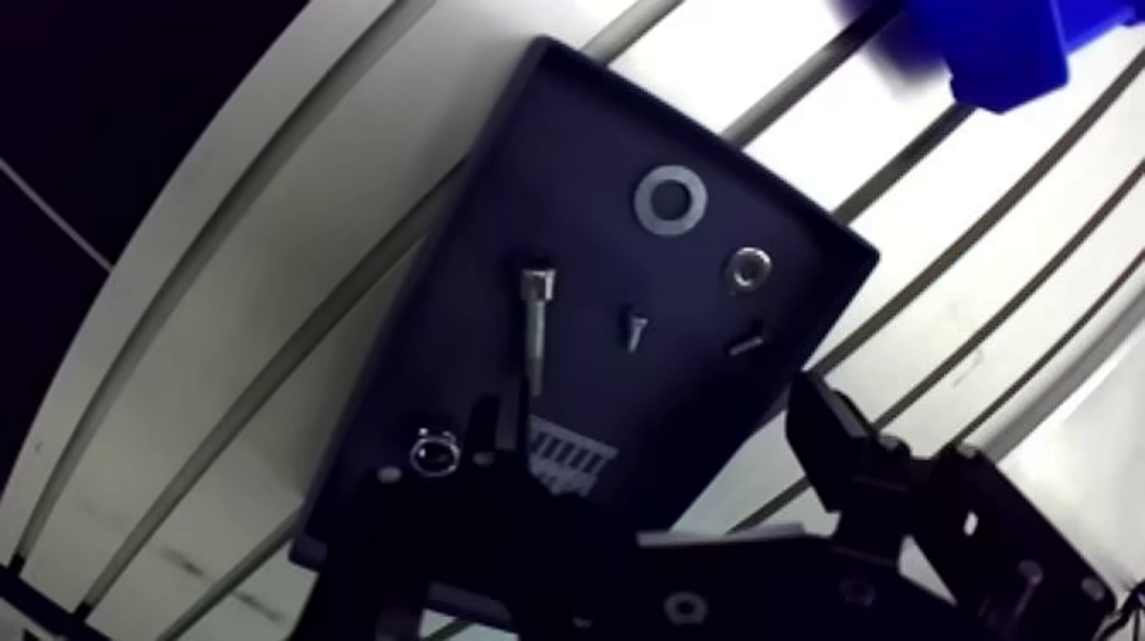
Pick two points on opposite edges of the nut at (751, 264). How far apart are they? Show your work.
True size ≈ 1.7 cm
Opposite edges: (730, 286), (764, 252)
Size in the image = √((764 − 730)² + (286 − 252)²) = 48 px
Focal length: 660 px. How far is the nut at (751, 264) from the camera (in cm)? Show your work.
Depth = focal length × true size / size in the image = 660 × 1.7 / 48 = 23.4 cm
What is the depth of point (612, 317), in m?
0.220
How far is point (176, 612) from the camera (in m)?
0.291
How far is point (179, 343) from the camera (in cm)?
21.8
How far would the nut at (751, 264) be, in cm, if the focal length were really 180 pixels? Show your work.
Depth = focal length × true size / size in the image = 180 × 1.7 / 48 = 6.4 cm
